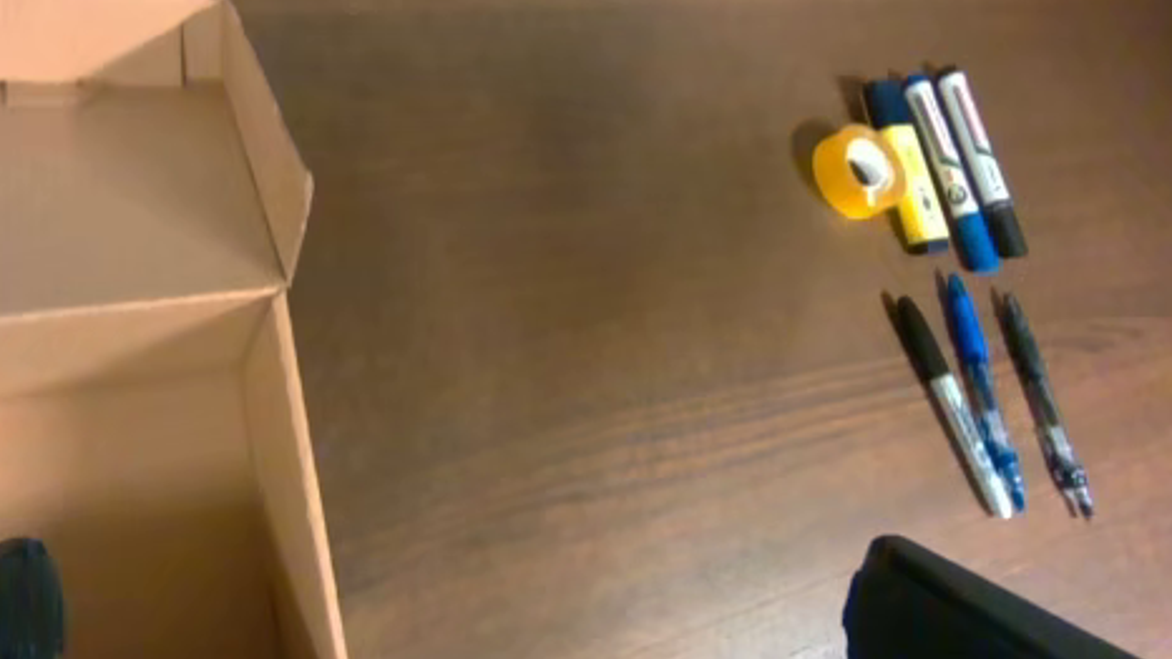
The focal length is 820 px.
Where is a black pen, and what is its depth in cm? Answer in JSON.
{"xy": [1065, 466], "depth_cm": 49.8}
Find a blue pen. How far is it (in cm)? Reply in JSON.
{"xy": [964, 320], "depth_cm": 49.9}
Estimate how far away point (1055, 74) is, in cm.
62.7
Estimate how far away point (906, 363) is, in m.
0.484
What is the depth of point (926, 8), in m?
0.595
